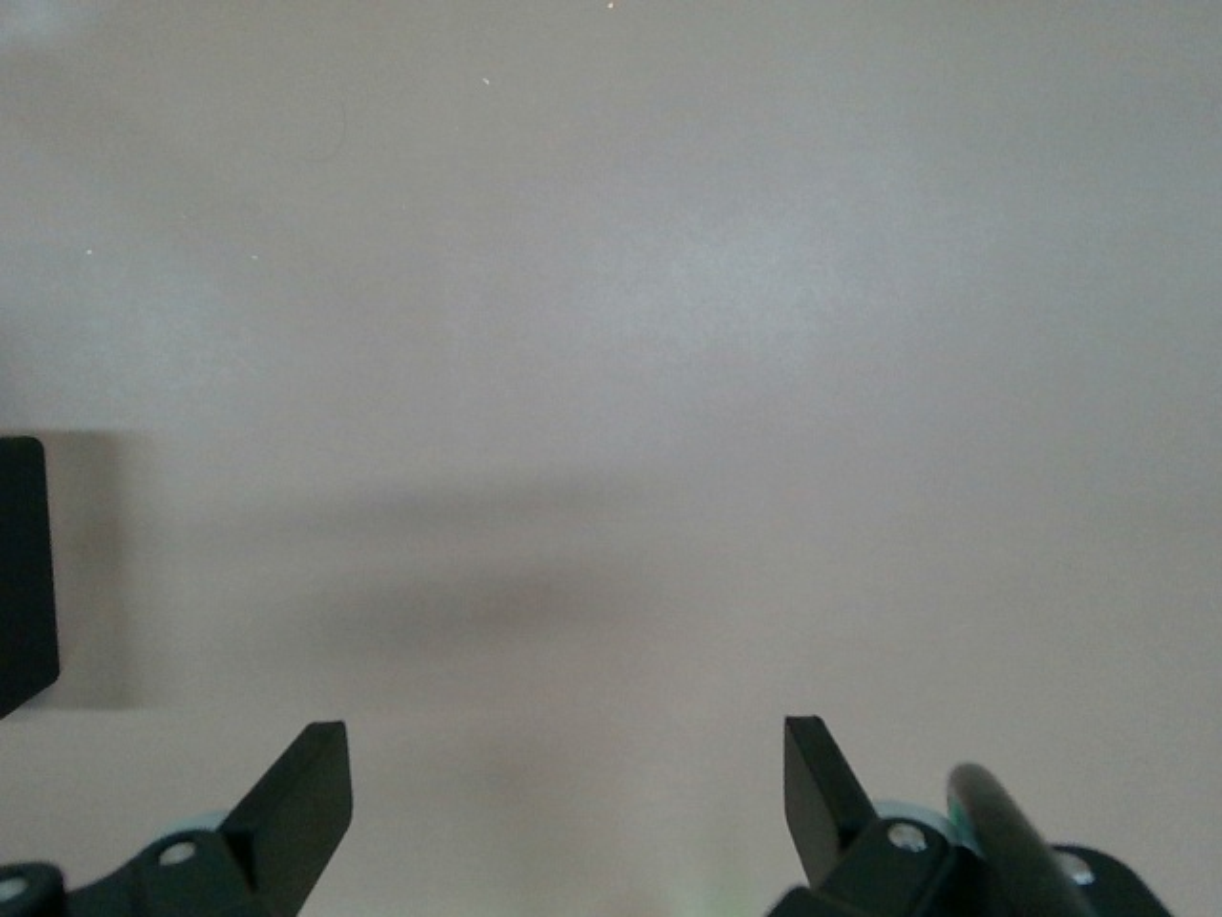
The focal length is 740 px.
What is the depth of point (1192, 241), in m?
0.597
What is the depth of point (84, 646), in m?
0.658
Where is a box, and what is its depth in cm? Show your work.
Position in the image: (20, 572)
Endpoints: (30, 436), (30, 700)
Apparent span = 700 - 436 = 264 px
Real span ≈ 22.2 cm
Distance from the camera = focal length × real span / apparent span = 740 × 22.2 / 264 = 62.2 cm
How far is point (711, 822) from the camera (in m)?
0.672
